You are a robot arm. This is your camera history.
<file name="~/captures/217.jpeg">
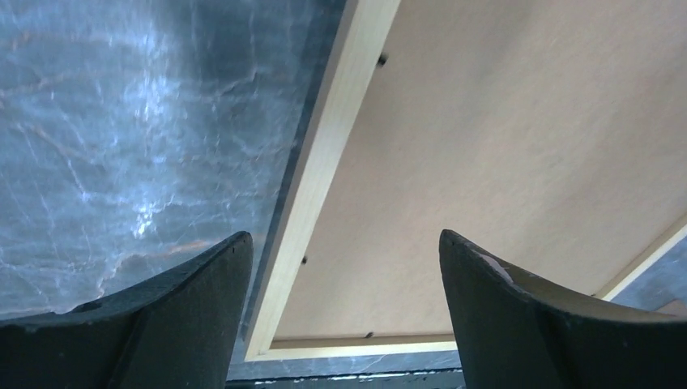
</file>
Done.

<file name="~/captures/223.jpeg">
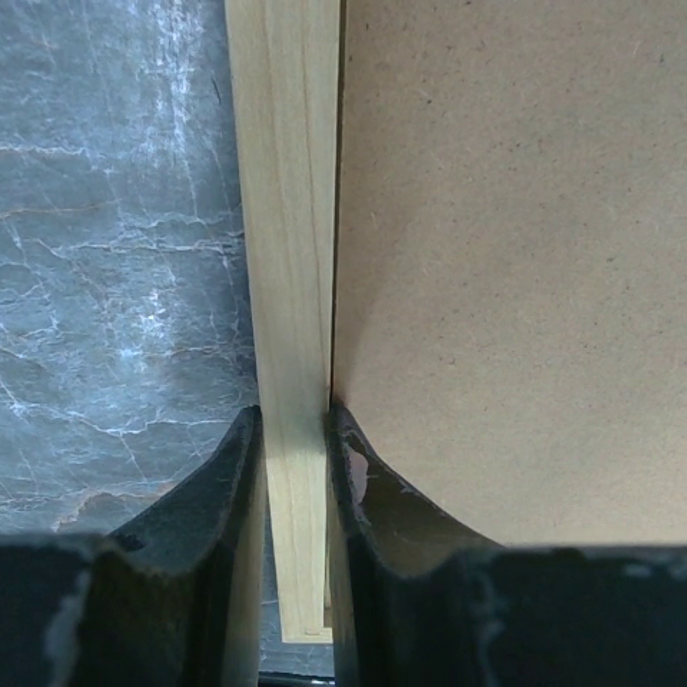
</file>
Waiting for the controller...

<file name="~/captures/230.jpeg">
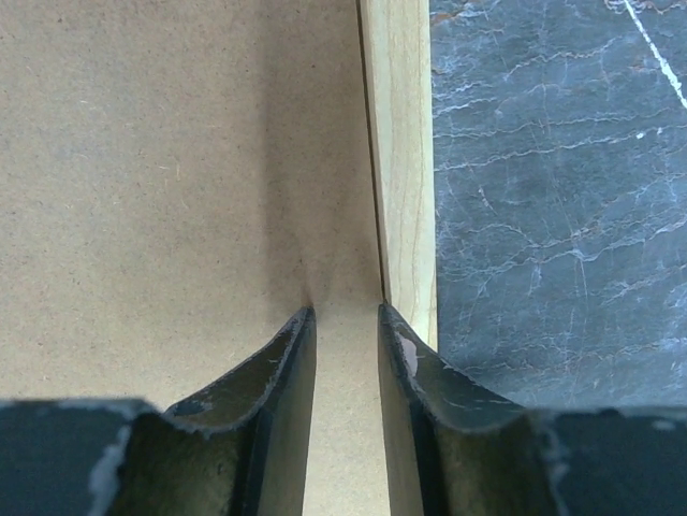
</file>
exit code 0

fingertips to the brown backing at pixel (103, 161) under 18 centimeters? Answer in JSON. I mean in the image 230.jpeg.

{"value": true}

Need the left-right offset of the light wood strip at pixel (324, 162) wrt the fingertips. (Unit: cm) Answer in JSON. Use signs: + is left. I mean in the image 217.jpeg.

{"left_cm": 1.0}

